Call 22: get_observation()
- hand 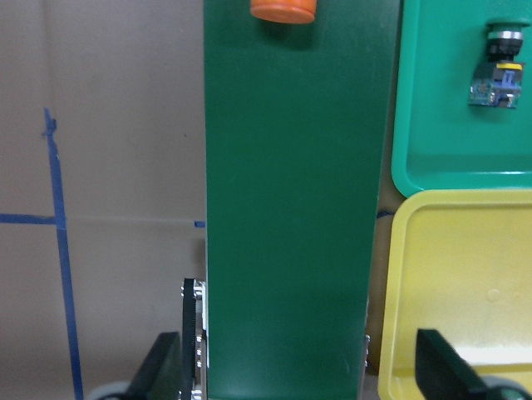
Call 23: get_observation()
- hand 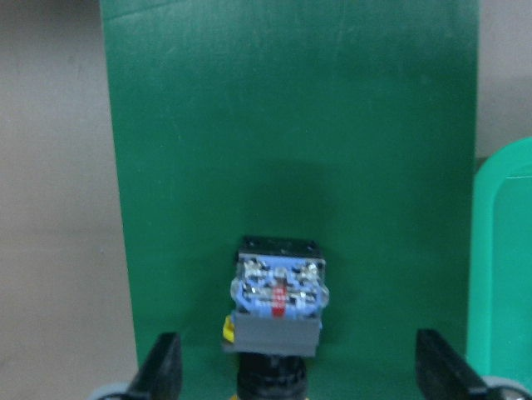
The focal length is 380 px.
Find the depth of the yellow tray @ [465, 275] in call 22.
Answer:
42.9 cm
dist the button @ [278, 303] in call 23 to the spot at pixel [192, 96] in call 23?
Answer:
8.8 cm
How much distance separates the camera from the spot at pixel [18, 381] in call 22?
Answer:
44.1 cm
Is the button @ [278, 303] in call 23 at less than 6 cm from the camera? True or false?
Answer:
false
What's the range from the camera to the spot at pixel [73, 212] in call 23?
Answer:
23.6 cm
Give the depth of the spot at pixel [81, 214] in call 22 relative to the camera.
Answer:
39.5 cm
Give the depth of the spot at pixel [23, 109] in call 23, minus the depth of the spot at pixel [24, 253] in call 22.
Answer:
-17.5 cm
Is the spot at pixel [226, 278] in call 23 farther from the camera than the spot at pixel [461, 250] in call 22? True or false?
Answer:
false
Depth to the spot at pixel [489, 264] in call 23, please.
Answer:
20.8 cm
